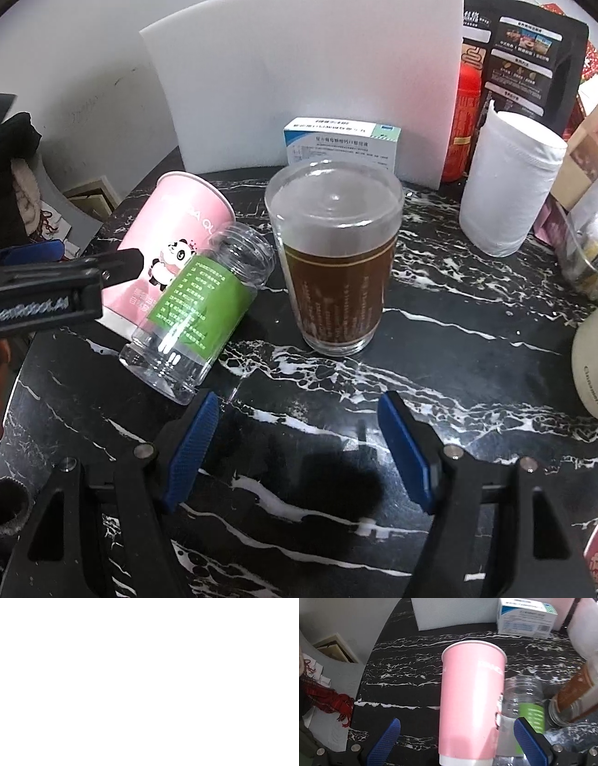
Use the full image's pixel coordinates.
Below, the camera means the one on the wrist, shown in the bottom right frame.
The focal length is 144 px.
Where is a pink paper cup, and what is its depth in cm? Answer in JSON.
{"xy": [472, 703], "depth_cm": 13.9}
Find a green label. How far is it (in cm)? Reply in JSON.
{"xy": [533, 715], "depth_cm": 13.6}
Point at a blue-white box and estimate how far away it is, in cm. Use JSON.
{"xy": [525, 617], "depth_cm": 24.2}
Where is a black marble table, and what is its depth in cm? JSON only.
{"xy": [404, 663], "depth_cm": 26.4}
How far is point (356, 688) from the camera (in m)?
0.574
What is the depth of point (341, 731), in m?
0.456
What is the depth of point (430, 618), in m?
0.290
